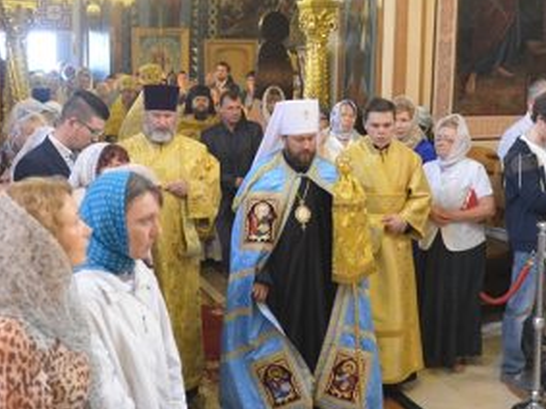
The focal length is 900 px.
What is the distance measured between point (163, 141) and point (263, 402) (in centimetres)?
168

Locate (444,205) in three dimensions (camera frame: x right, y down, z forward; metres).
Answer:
(1.16, 0.01, 6.07)

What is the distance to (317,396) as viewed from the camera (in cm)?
518

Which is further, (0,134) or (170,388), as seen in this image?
(0,134)

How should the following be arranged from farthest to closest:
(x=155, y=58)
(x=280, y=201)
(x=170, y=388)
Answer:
(x=155, y=58) > (x=280, y=201) > (x=170, y=388)

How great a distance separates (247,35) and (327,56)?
281 inches

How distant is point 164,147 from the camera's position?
559 centimetres

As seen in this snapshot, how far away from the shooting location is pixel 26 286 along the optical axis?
86.8 inches

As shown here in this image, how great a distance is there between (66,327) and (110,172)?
0.70 meters

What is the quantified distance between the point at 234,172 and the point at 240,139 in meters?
0.30

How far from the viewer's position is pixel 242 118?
26.4ft

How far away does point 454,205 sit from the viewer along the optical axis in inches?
238

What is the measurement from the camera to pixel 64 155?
5.18m

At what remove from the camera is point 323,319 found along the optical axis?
517 cm

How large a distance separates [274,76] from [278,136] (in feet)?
39.6

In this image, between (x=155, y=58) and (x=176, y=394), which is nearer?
(x=176, y=394)

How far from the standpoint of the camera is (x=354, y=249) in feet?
16.4

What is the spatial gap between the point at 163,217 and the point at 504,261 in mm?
3325

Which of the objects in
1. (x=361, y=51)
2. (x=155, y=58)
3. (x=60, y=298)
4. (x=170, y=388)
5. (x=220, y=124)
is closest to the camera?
(x=60, y=298)

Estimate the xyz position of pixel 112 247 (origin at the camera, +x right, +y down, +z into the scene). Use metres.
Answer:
(-0.49, 0.13, 2.81)

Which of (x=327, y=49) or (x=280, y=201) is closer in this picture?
(x=280, y=201)

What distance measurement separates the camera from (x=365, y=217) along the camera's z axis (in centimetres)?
503

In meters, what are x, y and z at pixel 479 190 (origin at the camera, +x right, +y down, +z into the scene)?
(1.39, -0.10, 6.04)
